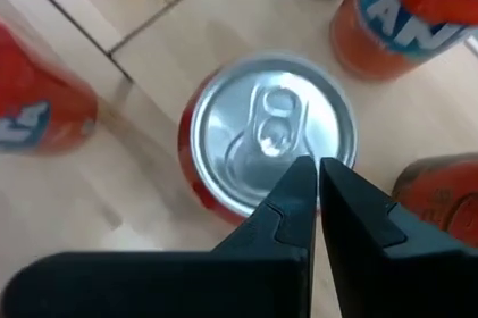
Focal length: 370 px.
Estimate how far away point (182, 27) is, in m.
0.24
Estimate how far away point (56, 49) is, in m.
0.27
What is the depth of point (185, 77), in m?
0.24
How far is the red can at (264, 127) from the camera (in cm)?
12.1
